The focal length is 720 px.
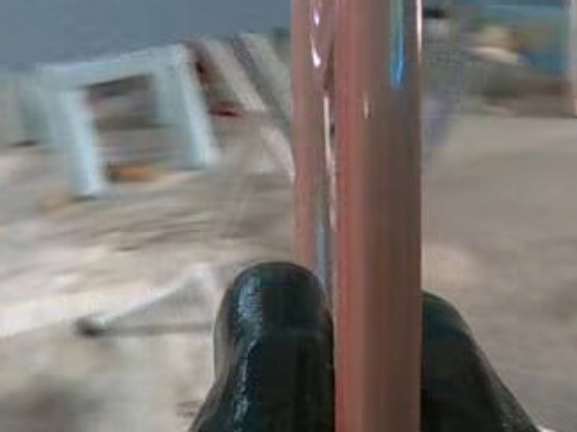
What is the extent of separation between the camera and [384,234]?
0.056 metres

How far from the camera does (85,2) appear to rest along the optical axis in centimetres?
28.3

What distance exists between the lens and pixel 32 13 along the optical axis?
0.279 m

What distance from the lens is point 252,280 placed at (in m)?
0.090

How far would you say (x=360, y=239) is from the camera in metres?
0.056
